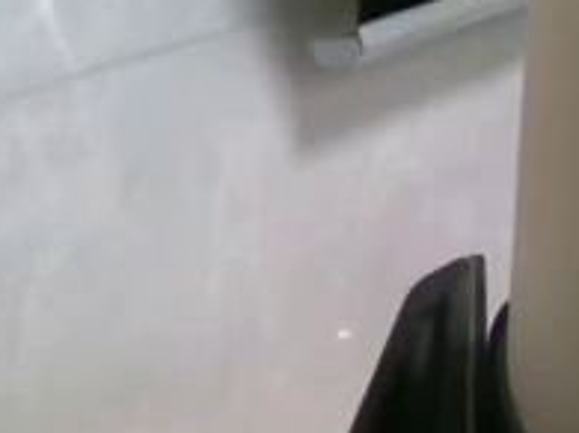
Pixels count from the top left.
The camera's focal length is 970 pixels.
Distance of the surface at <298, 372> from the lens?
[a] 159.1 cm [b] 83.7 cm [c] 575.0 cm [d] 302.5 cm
b
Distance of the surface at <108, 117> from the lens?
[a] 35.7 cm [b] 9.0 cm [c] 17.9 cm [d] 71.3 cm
d
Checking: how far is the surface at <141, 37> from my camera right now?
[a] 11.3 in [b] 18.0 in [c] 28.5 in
c
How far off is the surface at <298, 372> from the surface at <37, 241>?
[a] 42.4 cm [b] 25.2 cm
b
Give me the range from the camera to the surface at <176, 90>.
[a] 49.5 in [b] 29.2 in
b
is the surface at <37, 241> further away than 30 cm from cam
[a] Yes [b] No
a
